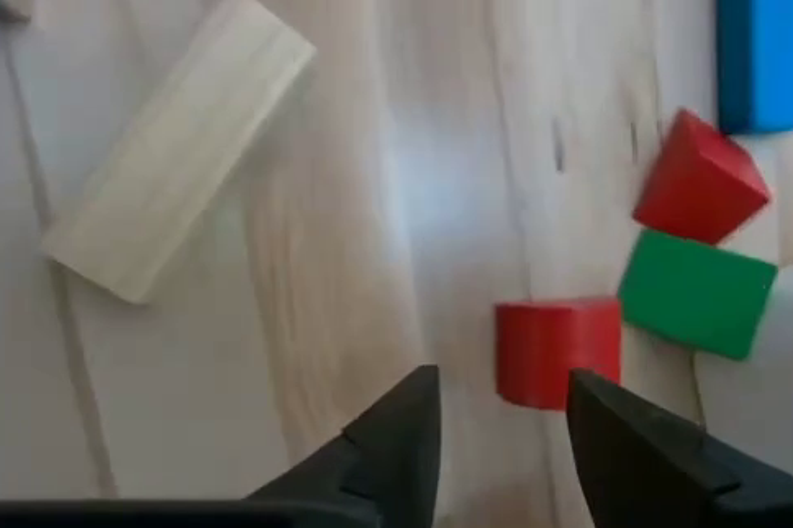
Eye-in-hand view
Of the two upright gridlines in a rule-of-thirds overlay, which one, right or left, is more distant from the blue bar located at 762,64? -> Left
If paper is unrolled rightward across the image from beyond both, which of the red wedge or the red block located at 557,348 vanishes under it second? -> The red wedge
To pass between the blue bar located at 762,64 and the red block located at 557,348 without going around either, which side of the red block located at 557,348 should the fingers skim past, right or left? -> Right
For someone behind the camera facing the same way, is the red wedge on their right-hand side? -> Yes
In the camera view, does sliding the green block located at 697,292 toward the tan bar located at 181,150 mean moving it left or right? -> Left
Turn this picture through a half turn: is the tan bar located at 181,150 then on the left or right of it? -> Right
